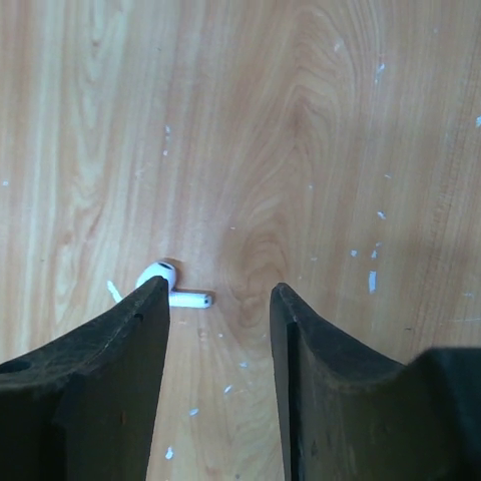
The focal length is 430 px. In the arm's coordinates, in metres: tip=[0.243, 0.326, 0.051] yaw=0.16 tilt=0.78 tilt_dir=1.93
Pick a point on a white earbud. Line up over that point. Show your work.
White earbud: pixel (181, 300)
Spot straight below the gripper: (237, 271)
Error right in the image ~ -0.025 m
Error up in the image ~ -0.013 m
Image right, in the arm's axes = (cos(yaw), sin(yaw)) = (cos(0.16), sin(0.16)) = (0.987, 0.159)
Image up, in the arm's axes = (-sin(yaw), cos(yaw)) = (-0.159, 0.987)
Move = error right * image right + error up * image up = -0.025 * (0.987, 0.159) + (-0.013) * (-0.159, 0.987) = (-0.023, -0.017) m
Target = tip + move = (0.243, 0.326) + (-0.023, -0.017) = (0.220, 0.309) m
Distance to move = sqrt((-0.023)**2 + (-0.017)**2) = 0.029 m
Lined up already (within 0.02 m)? 0.029 >= 0.02, so no
